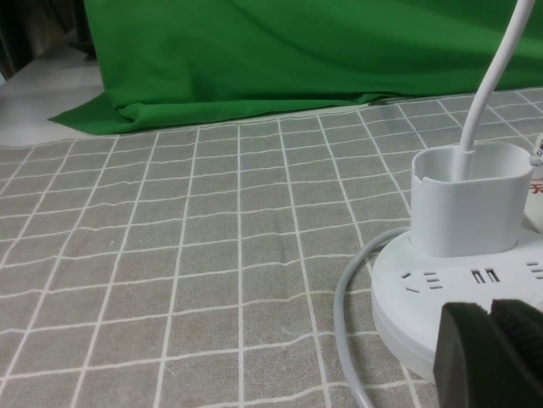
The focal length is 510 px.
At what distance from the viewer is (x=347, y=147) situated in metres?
0.597

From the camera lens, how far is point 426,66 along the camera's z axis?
701 mm

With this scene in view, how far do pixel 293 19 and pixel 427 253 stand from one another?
45.5 centimetres

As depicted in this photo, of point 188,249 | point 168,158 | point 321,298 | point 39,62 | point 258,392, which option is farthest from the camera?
point 39,62

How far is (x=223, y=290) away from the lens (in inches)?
15.93

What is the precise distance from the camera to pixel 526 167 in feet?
1.039

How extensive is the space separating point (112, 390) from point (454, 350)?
0.286 m

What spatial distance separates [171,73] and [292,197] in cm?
31.9

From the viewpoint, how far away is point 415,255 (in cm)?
33.8

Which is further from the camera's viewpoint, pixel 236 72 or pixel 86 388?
pixel 236 72

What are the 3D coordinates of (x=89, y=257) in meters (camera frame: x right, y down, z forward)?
(-0.164, 0.048, 0.468)

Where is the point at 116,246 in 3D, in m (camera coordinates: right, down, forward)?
(-0.143, 0.039, 0.479)

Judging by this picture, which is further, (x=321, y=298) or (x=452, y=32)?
(x=452, y=32)

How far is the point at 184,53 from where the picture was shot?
71.5cm

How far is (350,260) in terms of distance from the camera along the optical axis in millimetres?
412

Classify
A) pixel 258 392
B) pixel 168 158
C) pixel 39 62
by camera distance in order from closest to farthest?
pixel 258 392 < pixel 168 158 < pixel 39 62

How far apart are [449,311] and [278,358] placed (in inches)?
9.54

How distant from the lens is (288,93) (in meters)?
0.741

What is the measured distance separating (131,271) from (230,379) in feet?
0.515

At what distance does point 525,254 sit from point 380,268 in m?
0.092

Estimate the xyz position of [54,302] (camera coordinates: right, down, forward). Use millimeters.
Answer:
(-174, 79, 418)

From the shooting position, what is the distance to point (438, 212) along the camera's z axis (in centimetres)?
31.4

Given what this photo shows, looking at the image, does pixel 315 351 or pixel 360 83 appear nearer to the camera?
pixel 315 351
